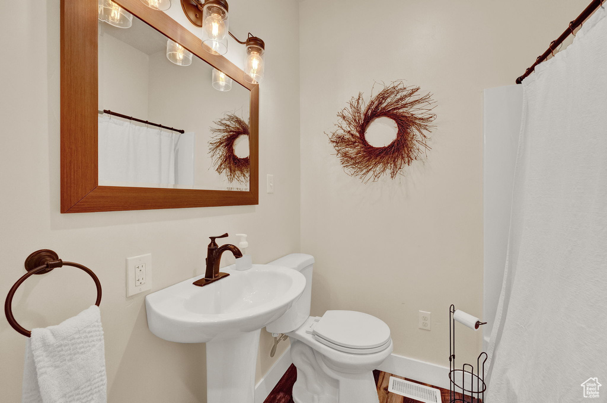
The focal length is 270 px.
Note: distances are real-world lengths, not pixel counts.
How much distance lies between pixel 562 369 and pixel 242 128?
1463mm

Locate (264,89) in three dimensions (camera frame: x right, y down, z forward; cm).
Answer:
(-23, -65, 156)

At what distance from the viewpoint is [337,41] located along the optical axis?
187 cm

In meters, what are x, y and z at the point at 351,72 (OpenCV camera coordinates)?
(0.33, -0.88, 1.82)

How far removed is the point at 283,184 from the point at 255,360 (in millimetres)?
1032

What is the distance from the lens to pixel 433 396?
1.52 m

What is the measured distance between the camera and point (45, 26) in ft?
2.19

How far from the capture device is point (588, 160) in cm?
75

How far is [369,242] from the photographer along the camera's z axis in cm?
179

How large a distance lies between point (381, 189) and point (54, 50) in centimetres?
159

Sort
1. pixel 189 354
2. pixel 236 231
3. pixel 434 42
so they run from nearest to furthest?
pixel 189 354, pixel 236 231, pixel 434 42

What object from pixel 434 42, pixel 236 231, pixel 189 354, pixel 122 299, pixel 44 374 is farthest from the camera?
pixel 434 42

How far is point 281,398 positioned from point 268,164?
134 centimetres

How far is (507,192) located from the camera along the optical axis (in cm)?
124

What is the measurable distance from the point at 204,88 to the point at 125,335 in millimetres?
968

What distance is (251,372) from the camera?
1.02 m

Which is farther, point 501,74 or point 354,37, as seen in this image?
point 354,37

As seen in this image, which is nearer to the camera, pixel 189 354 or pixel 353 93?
pixel 189 354

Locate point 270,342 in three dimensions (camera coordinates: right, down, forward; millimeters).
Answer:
(-200, 843, 1599)

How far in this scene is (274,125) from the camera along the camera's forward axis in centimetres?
167

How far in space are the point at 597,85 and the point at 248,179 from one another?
51.5 inches

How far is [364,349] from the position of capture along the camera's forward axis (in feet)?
4.12

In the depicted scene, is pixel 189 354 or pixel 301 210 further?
pixel 301 210
